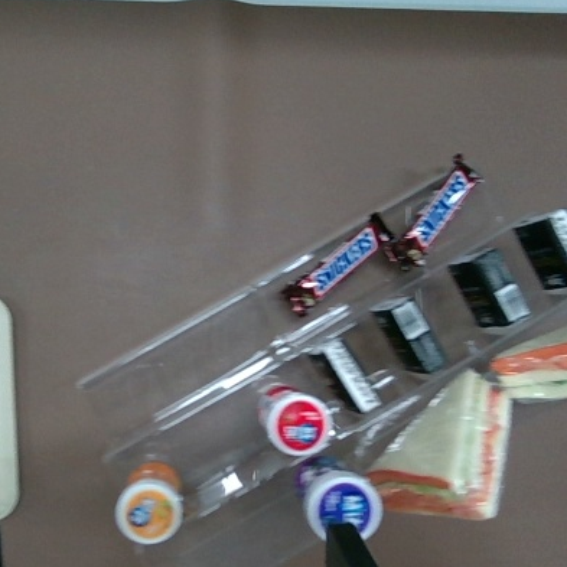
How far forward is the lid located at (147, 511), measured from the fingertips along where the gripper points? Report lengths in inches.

12.5

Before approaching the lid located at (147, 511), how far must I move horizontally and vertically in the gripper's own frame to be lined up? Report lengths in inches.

left by 1.6, then down by 5.5

